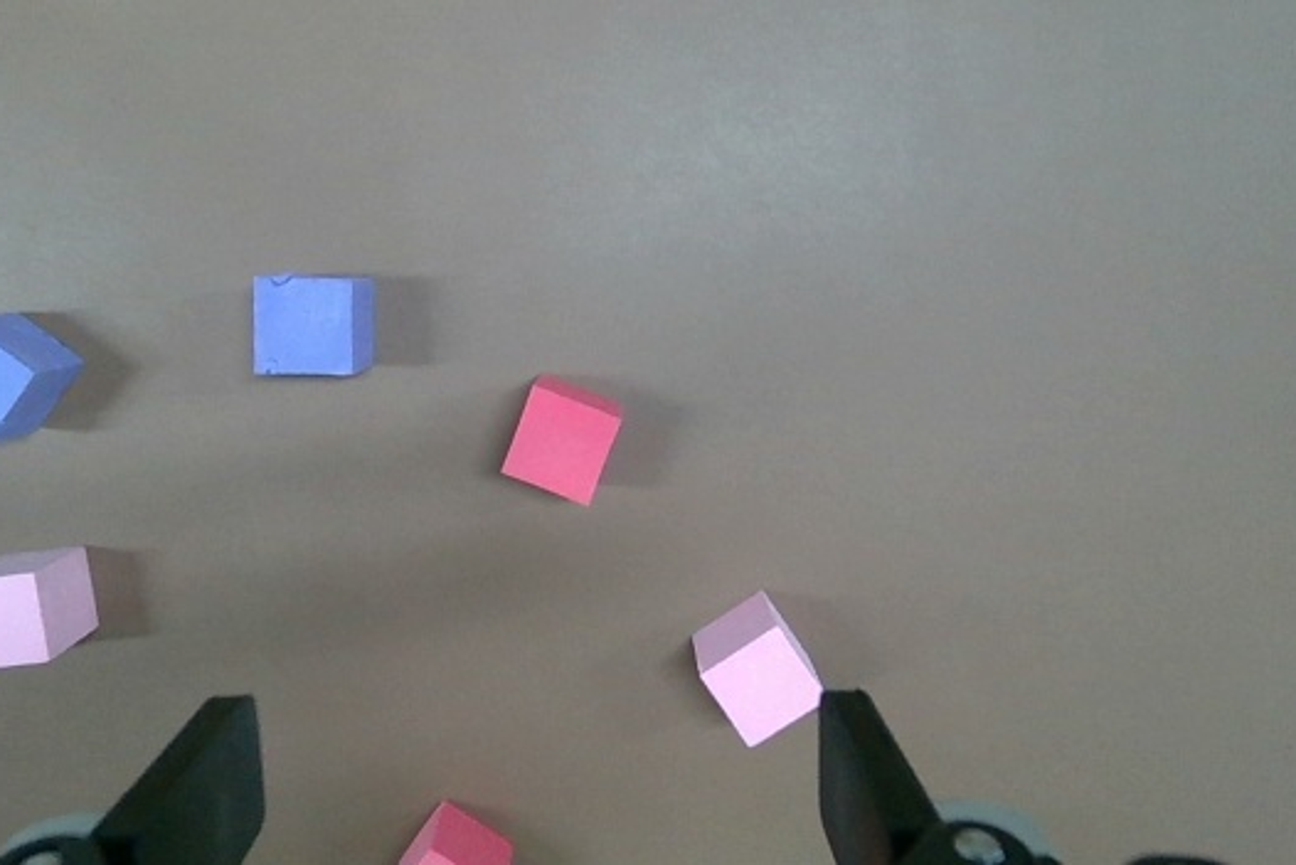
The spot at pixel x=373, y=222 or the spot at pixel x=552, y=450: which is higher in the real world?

spot at pixel x=552, y=450

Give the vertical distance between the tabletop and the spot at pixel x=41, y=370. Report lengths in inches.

2.0

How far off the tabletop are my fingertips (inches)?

19.1

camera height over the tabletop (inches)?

25.2

